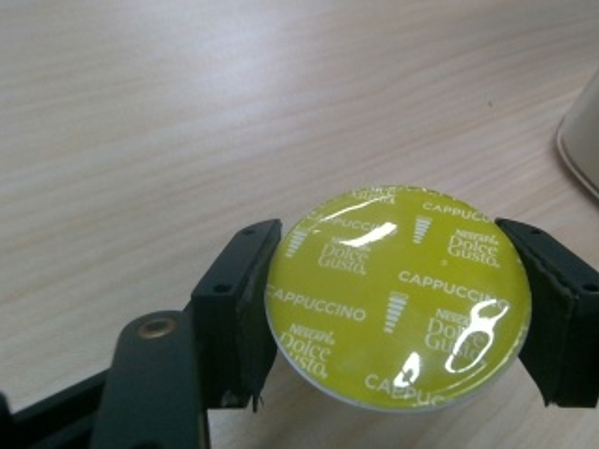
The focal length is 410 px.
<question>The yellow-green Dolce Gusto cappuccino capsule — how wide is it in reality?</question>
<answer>My estimate is 0.051m.</answer>
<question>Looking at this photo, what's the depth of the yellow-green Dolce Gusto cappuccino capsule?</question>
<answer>Looks like 0.080m.</answer>
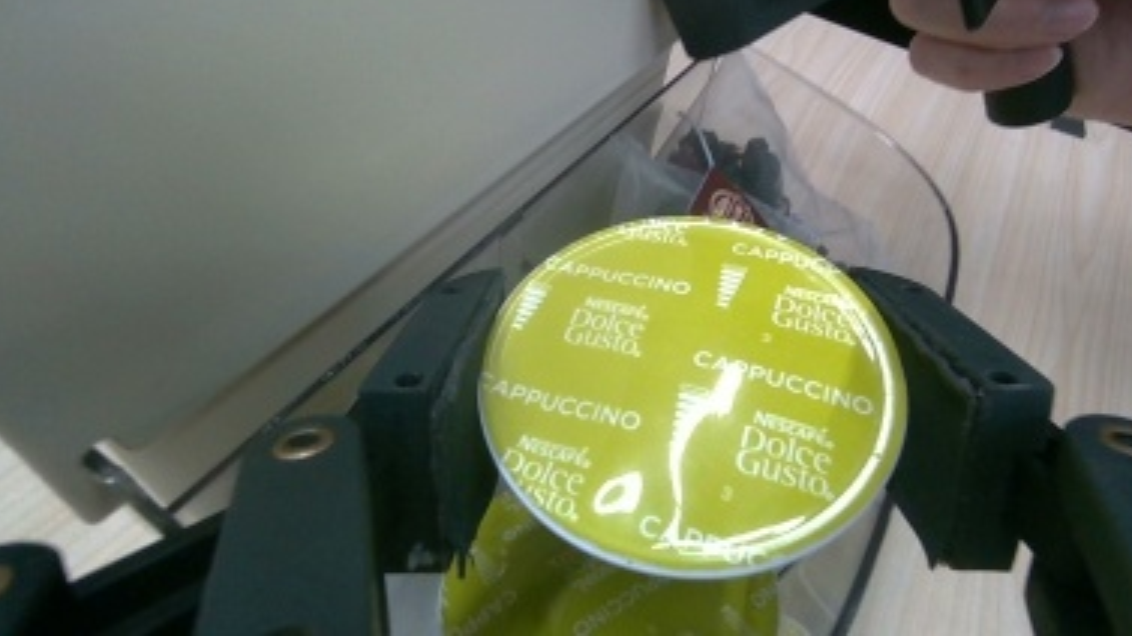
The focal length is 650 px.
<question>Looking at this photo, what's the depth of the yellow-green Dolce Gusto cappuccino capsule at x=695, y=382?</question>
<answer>Looks like 0.081m.</answer>
